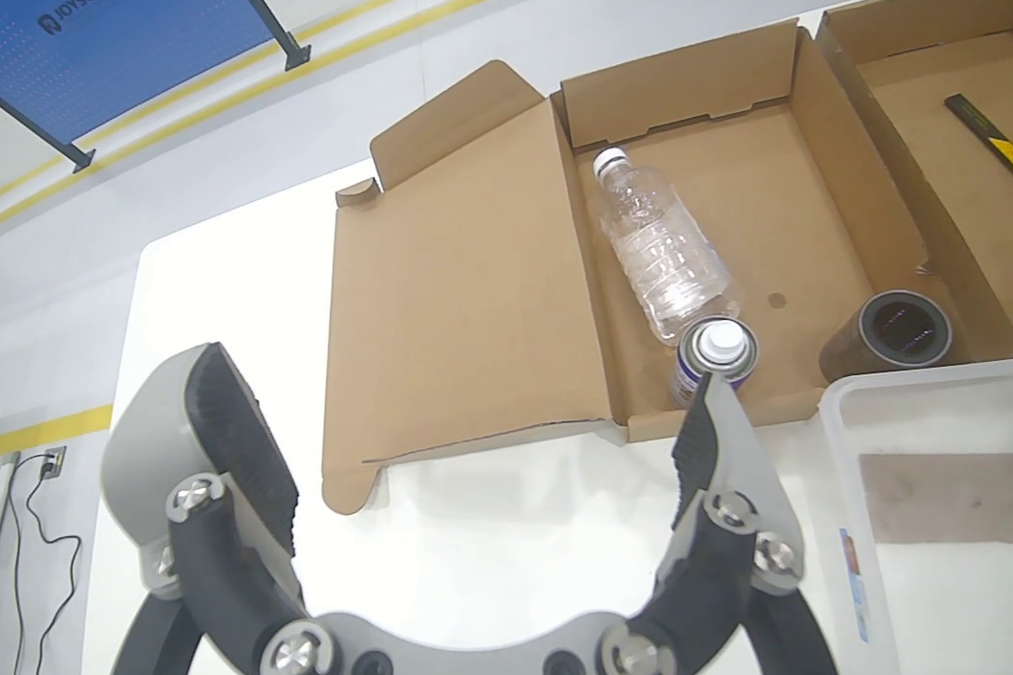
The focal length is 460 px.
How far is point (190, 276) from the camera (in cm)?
58.6
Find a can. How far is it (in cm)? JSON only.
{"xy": [718, 345], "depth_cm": 25.9}
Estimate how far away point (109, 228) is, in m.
2.15
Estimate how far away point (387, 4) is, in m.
2.12
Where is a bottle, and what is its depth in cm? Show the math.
Location: (675, 271)
Edge pixels: (618, 258), (695, 221)
Apparent size = √((695 − 618)² + (258 − 221)²) = 85 px
Real size ≈ 6.2 cm
Depth = focal length × real size ÷ apparent size = 460 × 6.2 ÷ 85 = 33.6 cm
